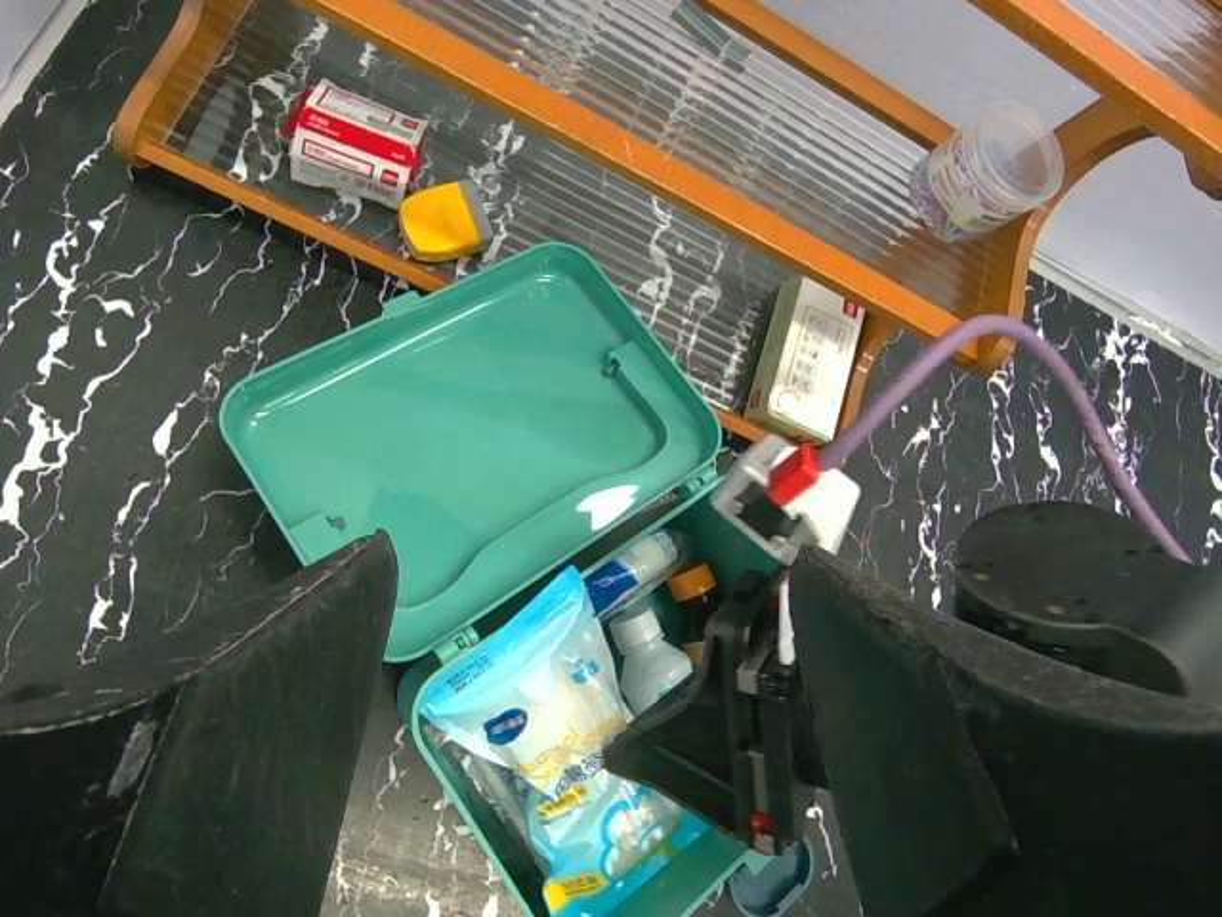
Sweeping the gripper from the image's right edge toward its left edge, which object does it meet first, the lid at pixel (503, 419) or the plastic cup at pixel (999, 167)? the plastic cup
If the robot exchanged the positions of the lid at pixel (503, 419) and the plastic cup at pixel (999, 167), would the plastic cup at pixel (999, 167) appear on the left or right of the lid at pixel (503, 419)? left
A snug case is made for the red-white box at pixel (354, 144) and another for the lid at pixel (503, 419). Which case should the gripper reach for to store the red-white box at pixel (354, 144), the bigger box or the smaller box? the smaller box
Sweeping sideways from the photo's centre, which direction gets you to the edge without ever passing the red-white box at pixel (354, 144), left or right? right
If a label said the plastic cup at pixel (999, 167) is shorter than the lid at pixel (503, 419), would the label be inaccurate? no
